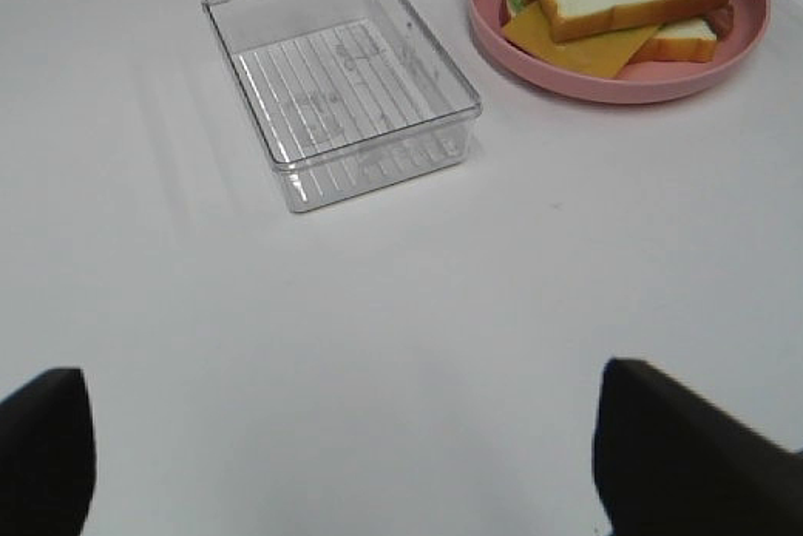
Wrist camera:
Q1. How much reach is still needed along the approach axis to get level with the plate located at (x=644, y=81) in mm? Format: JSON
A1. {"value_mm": 388}

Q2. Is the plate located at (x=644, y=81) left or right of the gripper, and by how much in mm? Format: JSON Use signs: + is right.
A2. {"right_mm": 201}

